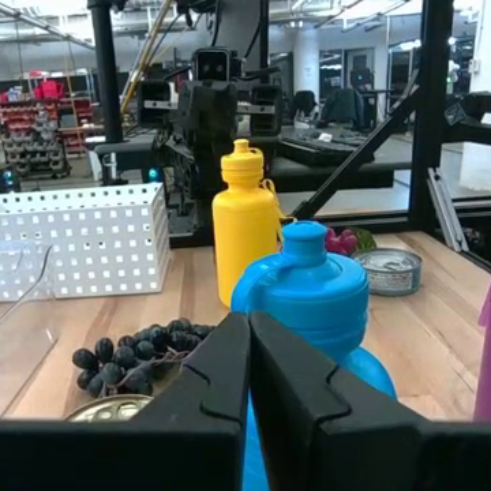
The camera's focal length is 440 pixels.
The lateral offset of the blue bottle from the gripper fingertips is 3.0 cm right.
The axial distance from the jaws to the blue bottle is 7.6 cm.
